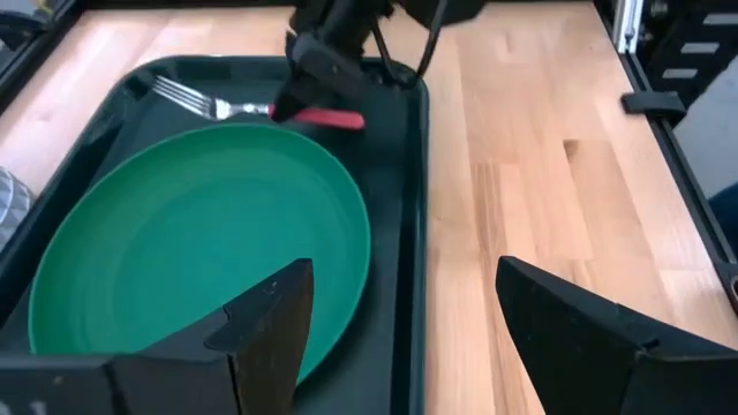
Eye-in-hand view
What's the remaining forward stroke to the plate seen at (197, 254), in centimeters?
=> Roughly 19.1 centimeters
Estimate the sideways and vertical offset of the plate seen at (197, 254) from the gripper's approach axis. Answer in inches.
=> 6.3 inches left / 3.5 inches down
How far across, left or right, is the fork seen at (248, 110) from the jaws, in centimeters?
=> 15.0 centimeters left
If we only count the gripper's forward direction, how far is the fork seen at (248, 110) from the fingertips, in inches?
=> Roughly 13.2 inches
